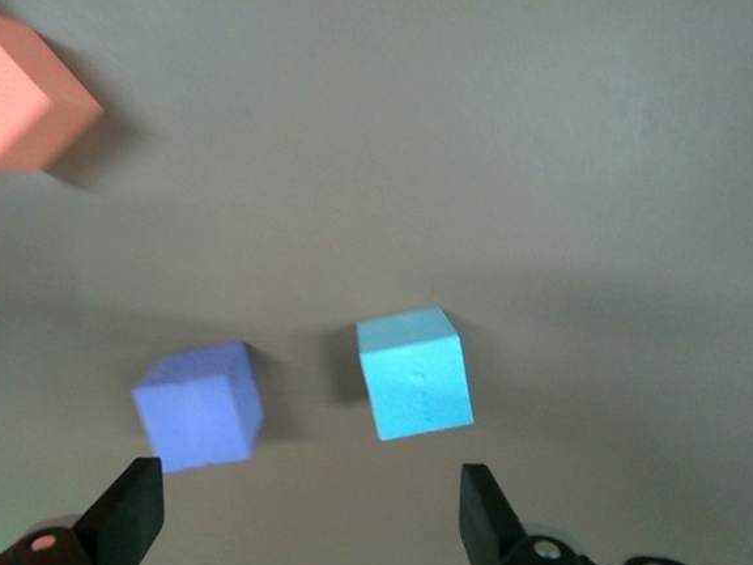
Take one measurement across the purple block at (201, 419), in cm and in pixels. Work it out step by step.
Actual size: about 7.7 cm
Endpoints: (187, 352), (211, 464)
Size in the image = sqrt((211 - 187)^2 + (464 - 352)^2) = 115 px
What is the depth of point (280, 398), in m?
0.372
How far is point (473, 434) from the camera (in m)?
0.378
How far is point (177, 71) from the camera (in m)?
0.312
